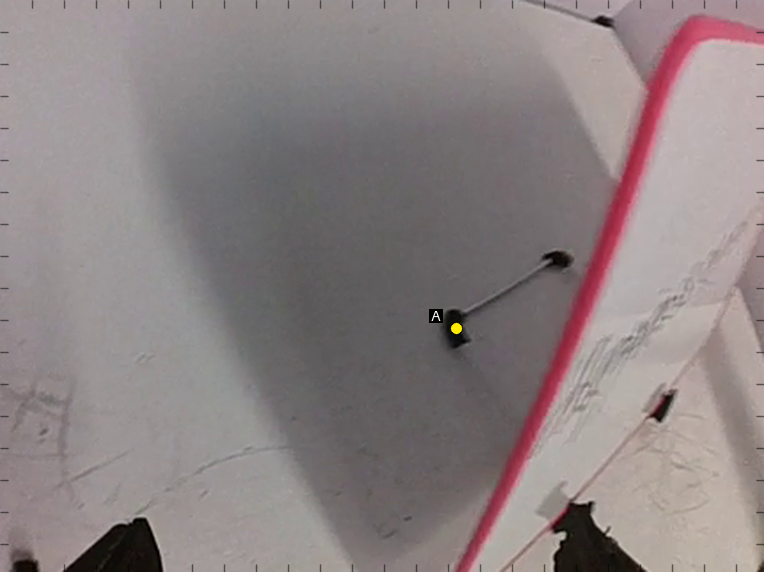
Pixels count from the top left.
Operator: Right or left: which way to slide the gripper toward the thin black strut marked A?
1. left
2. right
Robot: 2.
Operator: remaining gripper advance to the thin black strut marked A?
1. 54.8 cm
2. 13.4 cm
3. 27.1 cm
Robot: 3.
